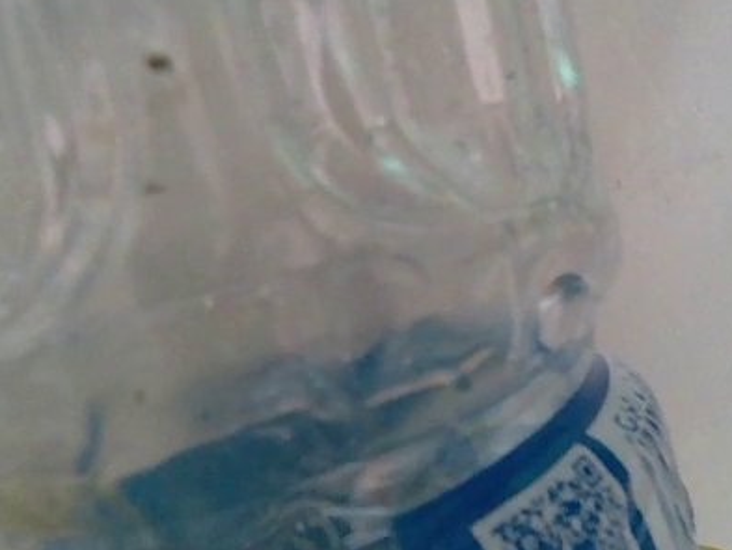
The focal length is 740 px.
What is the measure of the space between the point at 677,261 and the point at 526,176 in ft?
0.090

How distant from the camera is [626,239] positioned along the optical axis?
0.357 ft

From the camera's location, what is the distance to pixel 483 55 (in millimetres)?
107

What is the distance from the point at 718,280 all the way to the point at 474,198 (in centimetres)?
4.1

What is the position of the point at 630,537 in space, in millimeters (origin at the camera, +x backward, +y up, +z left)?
(-59, -22, -22)

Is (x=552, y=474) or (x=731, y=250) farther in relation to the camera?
(x=731, y=250)

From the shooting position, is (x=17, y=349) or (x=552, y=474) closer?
(x=552, y=474)

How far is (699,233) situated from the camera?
11.1 centimetres

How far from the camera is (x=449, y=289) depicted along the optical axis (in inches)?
4.07

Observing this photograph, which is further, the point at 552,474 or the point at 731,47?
the point at 731,47

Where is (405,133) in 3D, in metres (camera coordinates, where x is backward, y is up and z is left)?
(-0.105, 0.020, -0.006)

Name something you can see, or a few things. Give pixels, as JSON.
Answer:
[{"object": "clear plastic bottle", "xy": [284, 237]}]

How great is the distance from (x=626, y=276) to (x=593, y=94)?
2.8cm

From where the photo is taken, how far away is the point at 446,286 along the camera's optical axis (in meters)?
0.103

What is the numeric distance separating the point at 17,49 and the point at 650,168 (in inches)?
3.58

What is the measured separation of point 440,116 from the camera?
0.106m

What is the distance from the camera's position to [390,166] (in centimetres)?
10.4

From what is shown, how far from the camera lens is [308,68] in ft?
0.340
